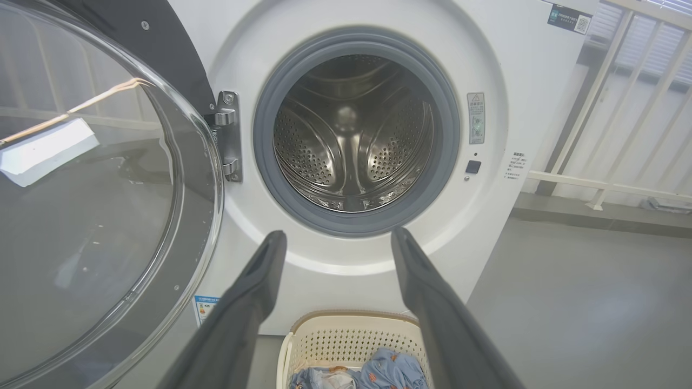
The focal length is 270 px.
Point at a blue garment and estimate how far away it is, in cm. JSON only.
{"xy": [390, 370], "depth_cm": 46.7}
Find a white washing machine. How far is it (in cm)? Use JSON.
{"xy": [378, 116], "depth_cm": 69.4}
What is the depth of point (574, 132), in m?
1.127
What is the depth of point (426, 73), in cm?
37.1
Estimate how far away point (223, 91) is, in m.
0.365
